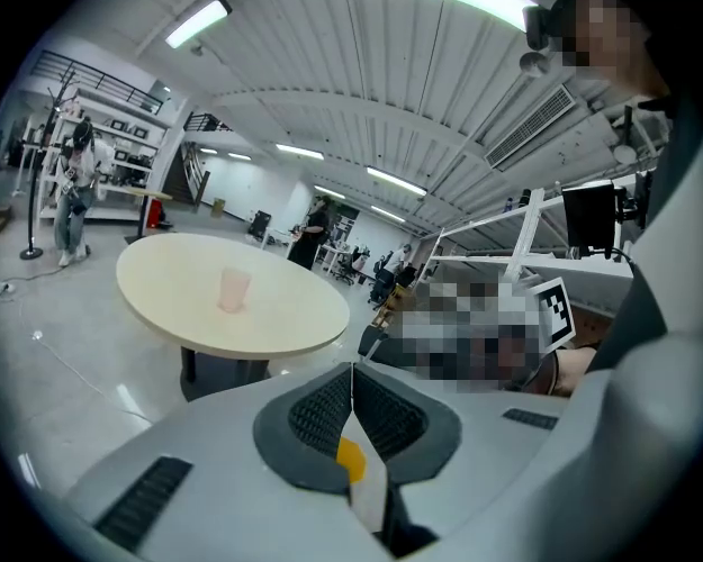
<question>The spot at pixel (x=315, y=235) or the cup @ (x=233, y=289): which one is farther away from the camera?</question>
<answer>the spot at pixel (x=315, y=235)</answer>
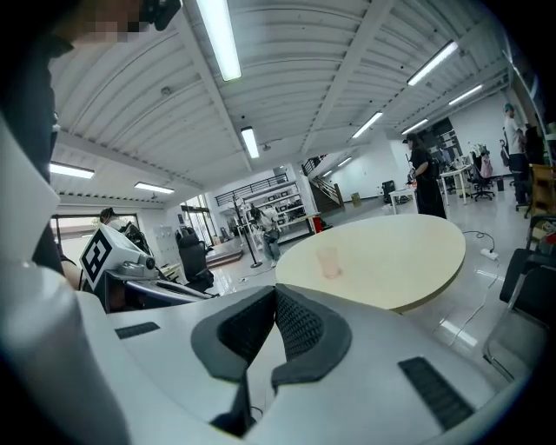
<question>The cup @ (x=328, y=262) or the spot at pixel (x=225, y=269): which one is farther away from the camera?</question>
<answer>the spot at pixel (x=225, y=269)</answer>
